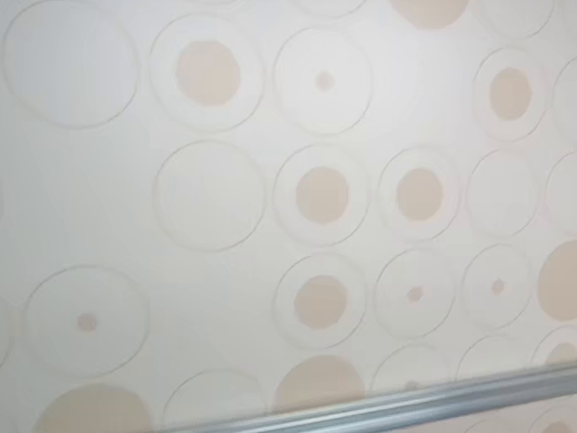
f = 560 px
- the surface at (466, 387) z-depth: 26.1 inches
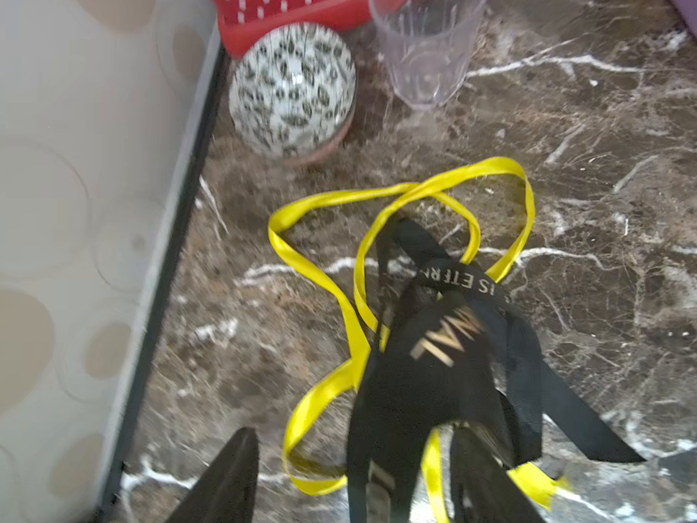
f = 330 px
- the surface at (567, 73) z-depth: 11.2 inches
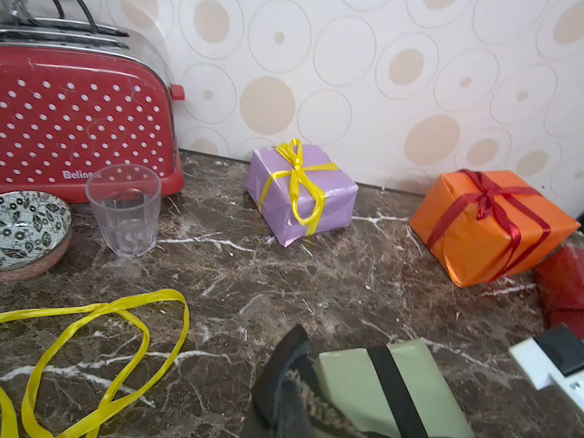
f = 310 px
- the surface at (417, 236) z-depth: 22.8 inches
